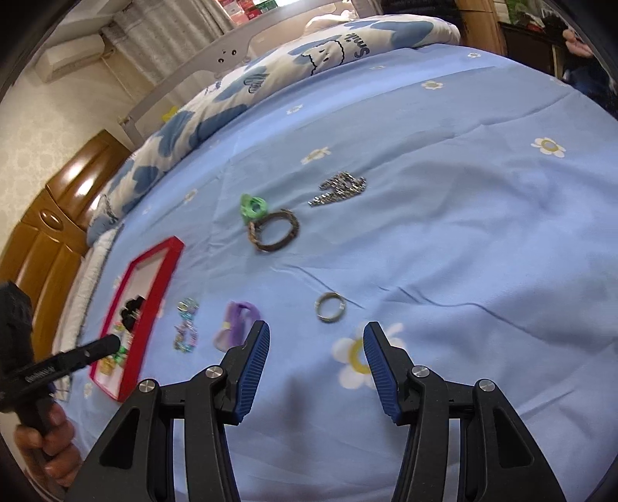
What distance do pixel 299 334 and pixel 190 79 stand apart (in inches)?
68.31

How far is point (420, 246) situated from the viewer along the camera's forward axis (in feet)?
0.58

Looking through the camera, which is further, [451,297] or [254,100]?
[254,100]

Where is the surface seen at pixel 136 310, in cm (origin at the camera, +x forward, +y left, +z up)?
(30.4, 28.8, -7.3)

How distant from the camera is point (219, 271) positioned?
0.923 ft

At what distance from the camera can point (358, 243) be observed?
0.681 feet

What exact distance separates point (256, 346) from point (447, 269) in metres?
0.14

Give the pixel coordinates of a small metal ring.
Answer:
(329,307)

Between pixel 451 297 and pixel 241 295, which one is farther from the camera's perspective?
pixel 241 295

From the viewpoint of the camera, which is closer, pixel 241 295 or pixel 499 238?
pixel 499 238

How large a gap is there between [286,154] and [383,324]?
1.107 feet

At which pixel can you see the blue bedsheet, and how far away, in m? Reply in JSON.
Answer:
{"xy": [464, 216], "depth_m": 0.170}

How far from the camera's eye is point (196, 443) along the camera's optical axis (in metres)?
0.04

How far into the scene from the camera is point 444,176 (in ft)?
0.66

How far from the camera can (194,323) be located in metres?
0.25

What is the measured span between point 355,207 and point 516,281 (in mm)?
168

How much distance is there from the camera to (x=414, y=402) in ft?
0.22

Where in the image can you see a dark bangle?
(275, 231)

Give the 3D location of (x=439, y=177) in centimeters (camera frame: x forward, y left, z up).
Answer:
(20.2, -12.5, 8.8)

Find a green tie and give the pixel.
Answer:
(252, 206)

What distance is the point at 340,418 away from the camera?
124 millimetres
